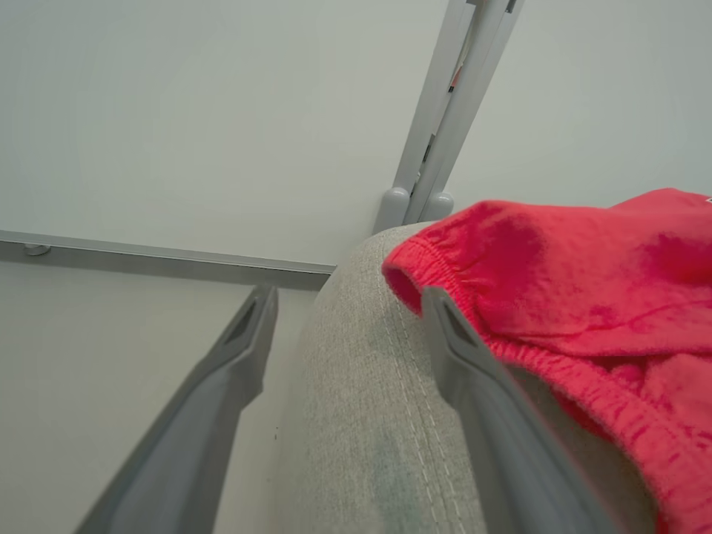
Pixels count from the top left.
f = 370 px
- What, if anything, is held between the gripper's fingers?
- Nothing, the fingers are open
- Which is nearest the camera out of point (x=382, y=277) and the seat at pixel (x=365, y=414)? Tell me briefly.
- That's the seat at pixel (x=365, y=414).
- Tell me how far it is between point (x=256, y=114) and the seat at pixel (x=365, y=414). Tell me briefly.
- Around 0.384m.
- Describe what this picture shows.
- Two open grey gripper fingers point toward a rounded, grey fabric-covered piece of furniture with a bright red cloth item draped over it, in front of pale panels with a grey metal frame.
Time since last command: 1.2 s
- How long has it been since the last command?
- 1.2 s
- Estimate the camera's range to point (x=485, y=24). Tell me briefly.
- Looks like 0.411m.
